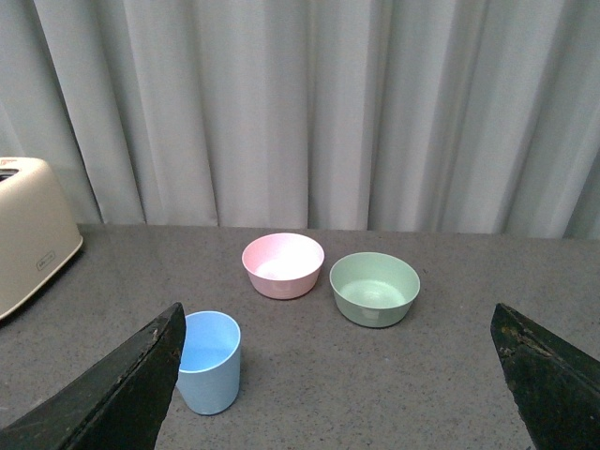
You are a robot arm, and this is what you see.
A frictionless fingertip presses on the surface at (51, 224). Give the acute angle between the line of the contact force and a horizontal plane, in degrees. 1°.
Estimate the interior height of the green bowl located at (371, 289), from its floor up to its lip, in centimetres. 4.3 cm.
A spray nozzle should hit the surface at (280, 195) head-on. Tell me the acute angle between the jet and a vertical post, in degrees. 84°.
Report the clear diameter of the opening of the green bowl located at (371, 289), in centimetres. 11.2 cm.
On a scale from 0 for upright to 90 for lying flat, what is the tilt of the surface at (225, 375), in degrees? 7°.
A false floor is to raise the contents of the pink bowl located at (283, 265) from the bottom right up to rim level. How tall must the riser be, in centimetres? 4.3 cm.
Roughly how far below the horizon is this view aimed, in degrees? 29°.
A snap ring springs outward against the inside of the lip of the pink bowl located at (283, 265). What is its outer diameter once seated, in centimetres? 11.5 cm.
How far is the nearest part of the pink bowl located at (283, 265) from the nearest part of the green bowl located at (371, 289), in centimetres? 1.7 cm.
